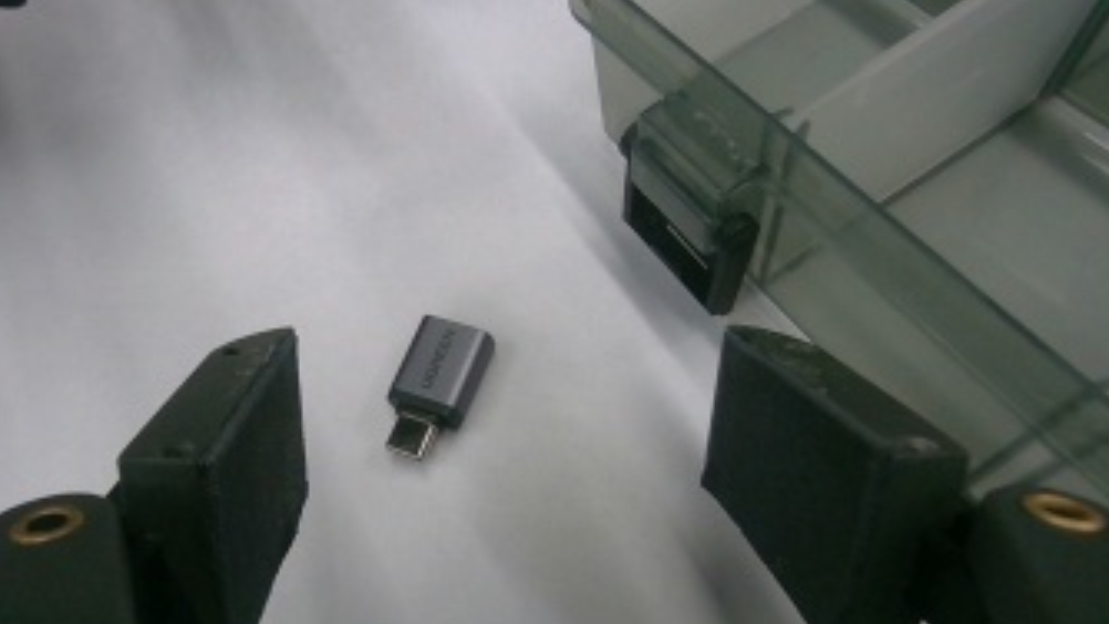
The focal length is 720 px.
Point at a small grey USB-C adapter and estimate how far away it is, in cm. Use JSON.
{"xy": [449, 350], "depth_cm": 13.3}
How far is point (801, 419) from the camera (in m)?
0.078
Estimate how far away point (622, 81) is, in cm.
12.3
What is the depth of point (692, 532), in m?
0.117
